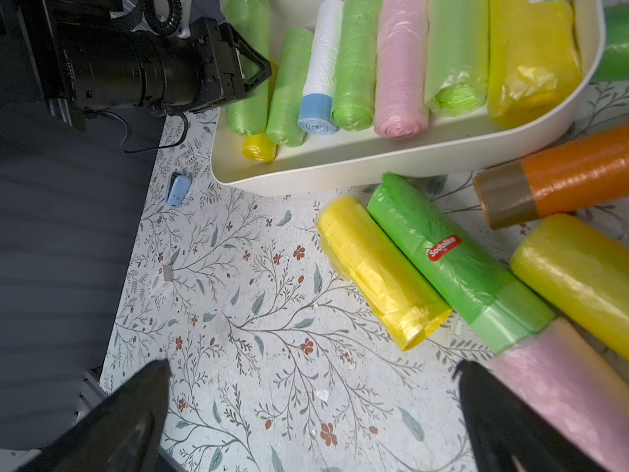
Operator: Find the green roll near (501, 309) in the image. Is the pink roll near (403, 21) to the right or left of it?
Robot: left
Operator: In the image, to move the pink roll near (403, 21) to the green roll near (501, 309), is the direction down or up?
Robot: down
Operator: Will the fingertips stop short of the pink roll near (403, 21) if the gripper is pushed forward 100 mm? Answer yes or no.
Robot: Yes.
Operator: The green roll near (501, 309) is fixed in place. Closer to the camera or farther from it: which way does the pink roll near (403, 21) have to go to reach it?
Robot: closer
Operator: Based on the image, should the gripper go right or left to line up with the yellow roll near (408, 306)?
Robot: right
Operator: To bring the yellow roll near (408, 306) over to the pink roll near (403, 21), does the robot need to move it down or up in the image?
Robot: up
